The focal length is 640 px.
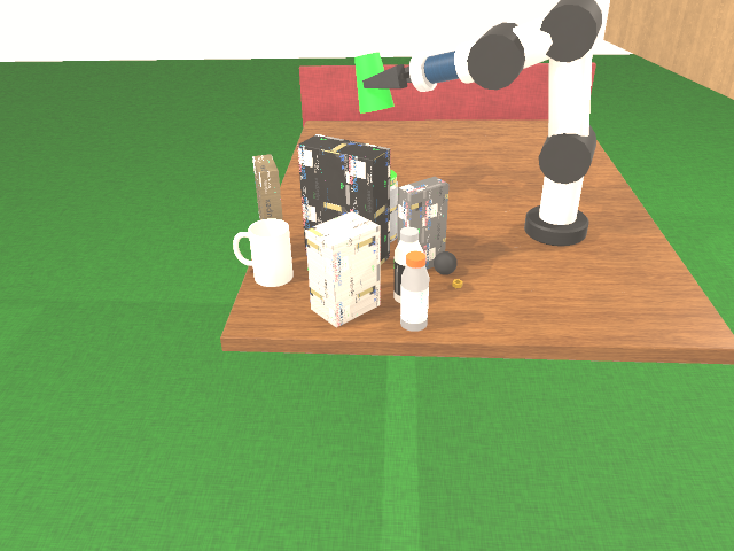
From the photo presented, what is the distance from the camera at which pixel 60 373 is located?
199.7cm

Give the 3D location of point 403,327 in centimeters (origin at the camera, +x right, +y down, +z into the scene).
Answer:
(5.8, 8.4, 104.0)

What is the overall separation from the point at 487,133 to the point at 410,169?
0.331m

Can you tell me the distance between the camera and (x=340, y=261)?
3.230ft

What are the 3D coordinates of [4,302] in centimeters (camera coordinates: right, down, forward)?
(-134.6, 10.0, 233.9)

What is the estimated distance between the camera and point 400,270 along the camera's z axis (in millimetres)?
1064

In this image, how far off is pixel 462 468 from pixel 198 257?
1435 mm

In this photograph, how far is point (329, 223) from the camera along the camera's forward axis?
3.349 feet

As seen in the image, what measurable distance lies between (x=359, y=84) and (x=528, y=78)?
0.737 meters

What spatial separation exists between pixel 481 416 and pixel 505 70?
1.053 m

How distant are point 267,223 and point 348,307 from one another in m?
0.237

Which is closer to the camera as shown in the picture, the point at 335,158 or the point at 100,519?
the point at 335,158

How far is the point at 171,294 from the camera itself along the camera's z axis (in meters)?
2.370

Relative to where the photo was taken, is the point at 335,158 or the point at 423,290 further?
the point at 335,158

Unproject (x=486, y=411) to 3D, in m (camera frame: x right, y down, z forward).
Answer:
(0.341, 0.387, 1.841)

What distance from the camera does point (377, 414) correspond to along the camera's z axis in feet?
6.013

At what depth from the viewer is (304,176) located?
3.811 ft

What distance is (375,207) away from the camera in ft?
3.681

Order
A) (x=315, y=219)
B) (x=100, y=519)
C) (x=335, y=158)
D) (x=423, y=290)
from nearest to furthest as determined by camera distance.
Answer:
1. (x=423, y=290)
2. (x=335, y=158)
3. (x=315, y=219)
4. (x=100, y=519)

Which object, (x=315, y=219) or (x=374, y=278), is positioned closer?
(x=374, y=278)

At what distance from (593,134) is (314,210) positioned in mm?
539

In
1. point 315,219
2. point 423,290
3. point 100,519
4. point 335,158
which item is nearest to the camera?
point 423,290

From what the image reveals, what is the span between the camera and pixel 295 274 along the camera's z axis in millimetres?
1181
